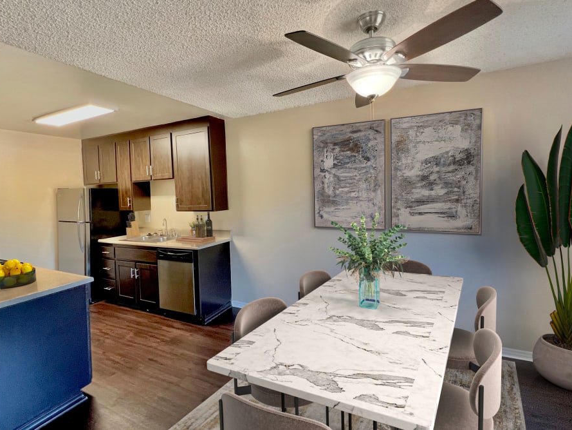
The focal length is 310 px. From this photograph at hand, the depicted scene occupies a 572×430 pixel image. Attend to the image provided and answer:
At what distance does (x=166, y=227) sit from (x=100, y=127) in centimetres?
165

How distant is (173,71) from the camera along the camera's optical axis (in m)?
2.29

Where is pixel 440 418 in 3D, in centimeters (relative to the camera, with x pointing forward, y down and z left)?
(132, 85, -65)

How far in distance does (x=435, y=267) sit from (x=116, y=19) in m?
3.02

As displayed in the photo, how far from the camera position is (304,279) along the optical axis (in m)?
2.44

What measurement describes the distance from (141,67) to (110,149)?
9.56ft

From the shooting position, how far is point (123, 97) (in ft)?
10.0

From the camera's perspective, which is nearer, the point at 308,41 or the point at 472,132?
the point at 308,41

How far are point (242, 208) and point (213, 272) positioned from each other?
2.83 ft

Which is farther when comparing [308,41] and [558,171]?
[558,171]

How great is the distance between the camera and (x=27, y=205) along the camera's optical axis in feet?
15.0

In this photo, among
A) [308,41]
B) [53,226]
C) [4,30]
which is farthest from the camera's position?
[53,226]

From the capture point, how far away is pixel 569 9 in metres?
1.73

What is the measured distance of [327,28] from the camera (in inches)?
71.5

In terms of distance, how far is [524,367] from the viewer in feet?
8.31

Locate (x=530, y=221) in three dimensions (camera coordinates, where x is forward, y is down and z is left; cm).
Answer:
(231, 5, -179)

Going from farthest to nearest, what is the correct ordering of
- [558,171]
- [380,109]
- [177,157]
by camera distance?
1. [177,157]
2. [380,109]
3. [558,171]

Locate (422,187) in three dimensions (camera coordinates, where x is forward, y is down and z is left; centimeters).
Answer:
(289, -25, -125)

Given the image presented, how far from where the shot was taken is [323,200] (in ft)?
11.1

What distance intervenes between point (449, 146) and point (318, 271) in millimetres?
1593

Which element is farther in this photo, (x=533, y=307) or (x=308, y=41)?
(x=533, y=307)

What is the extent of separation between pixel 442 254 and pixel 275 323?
1.99 metres

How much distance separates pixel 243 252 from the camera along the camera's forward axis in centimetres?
398
